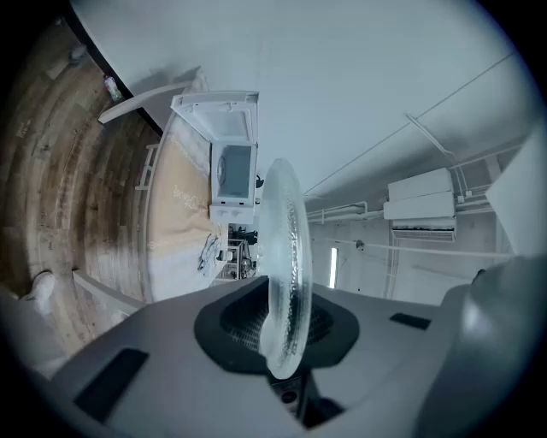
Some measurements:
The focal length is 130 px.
How far off is the plate @ (x=286, y=257) from pixel (x=361, y=193)? Answer in m. -> 3.11
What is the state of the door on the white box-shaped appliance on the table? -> It is open.
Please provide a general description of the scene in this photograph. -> The wide-angle photograph shows an indoor room with pale walls and a wood-patterned floor, viewed sideways. A clear round plate is at the gripper in the foreground, and a white appliance resembling a microwave stands on a table beyond it. A white unit and pipes are mounted on the wall to the right.
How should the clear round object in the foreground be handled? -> Gently, with a firm grip on its rim.
closer one? pixel (x=374, y=245) / pixel (x=389, y=163) -> pixel (x=389, y=163)
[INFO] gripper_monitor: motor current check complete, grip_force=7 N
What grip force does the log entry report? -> 7 N
Out of pixel (x=352, y=190) and the plate @ (x=286, y=257), which one is the farther away? -> pixel (x=352, y=190)
What's nearer the camera in this picture, pixel (x=298, y=150) or pixel (x=238, y=141)? -> pixel (x=238, y=141)
